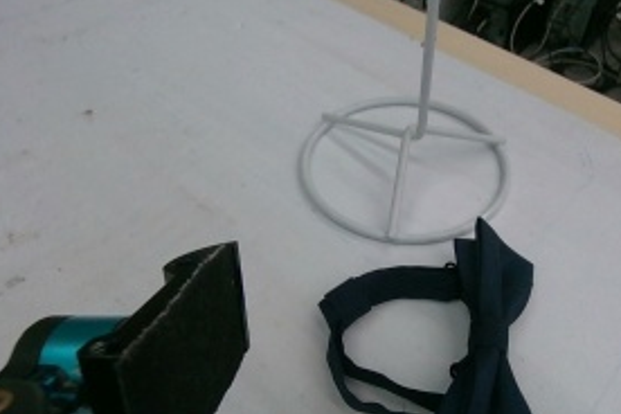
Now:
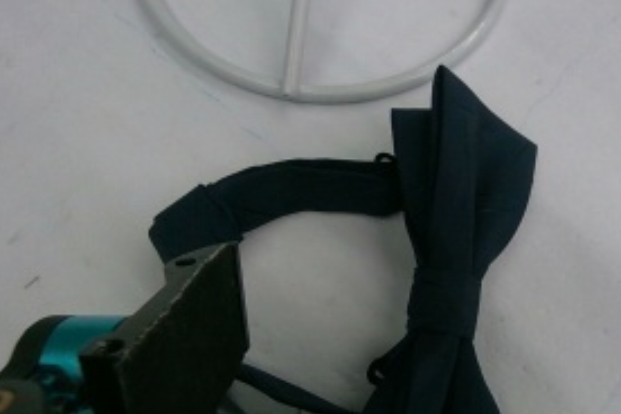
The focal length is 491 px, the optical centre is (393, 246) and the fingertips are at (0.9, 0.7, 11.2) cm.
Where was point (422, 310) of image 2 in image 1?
[476, 336]
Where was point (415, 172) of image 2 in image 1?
[468, 269]
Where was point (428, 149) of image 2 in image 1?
[475, 258]
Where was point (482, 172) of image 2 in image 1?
[504, 272]
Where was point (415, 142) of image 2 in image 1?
[467, 255]
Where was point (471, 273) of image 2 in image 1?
[503, 320]
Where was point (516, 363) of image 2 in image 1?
[534, 384]
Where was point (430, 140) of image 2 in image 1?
[476, 253]
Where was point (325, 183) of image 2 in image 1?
[417, 278]
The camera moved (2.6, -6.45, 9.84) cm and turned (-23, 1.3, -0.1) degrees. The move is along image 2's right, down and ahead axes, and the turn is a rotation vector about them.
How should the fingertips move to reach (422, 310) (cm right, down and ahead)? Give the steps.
Match in image 1: (476, 336)
Lens distortion: small
Corrected for the turn = (476, 336) rotated by (23, -1.3, 0.1) degrees = (465, 136)
Disparity in y = 136 - 310 = -174 px
Pixels from centre = 136 - 246 = -110 px
Depth = (focal length * move down - pixels from centre * move ahead) / disparity = (491 * (-6.45) - (-110) * 9.84) / (-174) = (-3166.95 - (-1082.4)) / (-174) = -2084.55 / (-174) = 12.0 cm
Right of the camera = (x - centre x) * depth / focal length = (422 - 393) * 12.0 / 491 = 0.7 cm
Down from the camera = (y - centre y) * depth / focal length = (310 - 246) * 12.0 / 491 = 1.6 cm
From the fingertips = (right, down, depth) - fingertips = (0.7, 1.6, 12.0) - (0.9, 0.7, 11.2) = (-0.2, 0.9, 0.8) cm
Between the fingers? maybe
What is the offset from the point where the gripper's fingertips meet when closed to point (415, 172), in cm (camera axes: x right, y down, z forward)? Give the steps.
Match in image 1: (468, 269)
Lens distortion: small
Corrected for the turn = (468, 269) rotated by (23, -1.3, 0.1) degrees = (461, 65)
Disparity in y = 65 - 172 = -107 px
Pixels from centre = 65 - 246 = -181 px
Depth = (focal length * move down - pixels from centre * move ahead) / disparity = (491 * (-6.45) - (-181) * 9.84) / (-107) = (-3166.95 - (-1781.04)) / (-107) = -1385.91 / (-107) = 13.0 cm
Right of the camera = (x - centre x) * depth / focal length = (415 - 393) * 13.0 / 491 = 0.6 cm
Down from the camera = (y - centre y) * depth / focal length = (172 - 246) * 13.0 / 491 = -2.0 cm
From the fingertips = (right, down, depth) - fingertips = (0.6, -2.0, 13.0) - (0.9, 0.7, 11.2) = (-0.3, -2.7, 1.8) cm
Between the fingers? no
